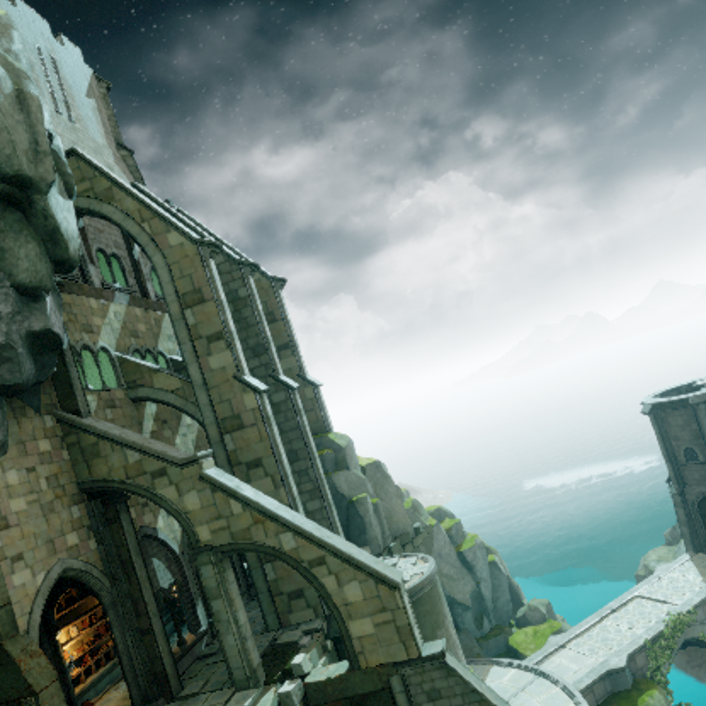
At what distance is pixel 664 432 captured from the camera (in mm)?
33753

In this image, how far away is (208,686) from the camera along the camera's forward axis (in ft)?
58.6

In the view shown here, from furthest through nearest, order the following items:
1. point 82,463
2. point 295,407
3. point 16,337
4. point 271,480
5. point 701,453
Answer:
point 701,453, point 295,407, point 271,480, point 82,463, point 16,337

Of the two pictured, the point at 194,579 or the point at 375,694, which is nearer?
the point at 375,694

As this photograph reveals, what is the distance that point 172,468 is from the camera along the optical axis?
1788 cm

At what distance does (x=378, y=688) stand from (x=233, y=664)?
4673 millimetres

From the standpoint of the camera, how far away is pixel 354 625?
1650 cm

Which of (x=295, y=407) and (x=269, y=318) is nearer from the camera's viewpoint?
(x=295, y=407)

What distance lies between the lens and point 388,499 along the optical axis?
30.4m

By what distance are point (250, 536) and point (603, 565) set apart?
179ft

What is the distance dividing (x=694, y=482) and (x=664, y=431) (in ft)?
11.5

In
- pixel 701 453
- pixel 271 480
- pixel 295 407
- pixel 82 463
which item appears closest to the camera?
pixel 82 463

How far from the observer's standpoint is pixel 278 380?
26.1m

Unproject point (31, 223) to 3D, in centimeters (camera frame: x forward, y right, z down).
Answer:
(1684, -959, -381)

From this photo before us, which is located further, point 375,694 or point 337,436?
point 337,436

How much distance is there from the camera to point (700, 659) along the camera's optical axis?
29.8m

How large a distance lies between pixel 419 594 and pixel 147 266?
21.1 meters

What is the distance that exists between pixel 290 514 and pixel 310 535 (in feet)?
3.46

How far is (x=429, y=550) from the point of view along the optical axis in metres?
31.2

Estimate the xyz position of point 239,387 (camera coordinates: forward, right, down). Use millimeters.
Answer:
(22003, -4546, 1434)

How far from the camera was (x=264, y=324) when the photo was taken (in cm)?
2657

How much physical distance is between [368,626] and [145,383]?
13.2 meters

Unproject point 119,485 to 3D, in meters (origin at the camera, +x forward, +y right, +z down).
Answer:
(18.21, -7.71, 4.46)
